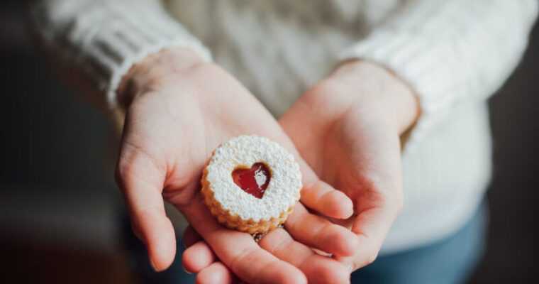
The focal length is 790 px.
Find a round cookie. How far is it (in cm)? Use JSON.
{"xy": [251, 184], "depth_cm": 44.3}
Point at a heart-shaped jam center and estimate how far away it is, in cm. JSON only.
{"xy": [252, 179], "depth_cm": 44.5}
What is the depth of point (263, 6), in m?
0.519
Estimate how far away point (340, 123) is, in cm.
43.5
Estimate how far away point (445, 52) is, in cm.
47.6
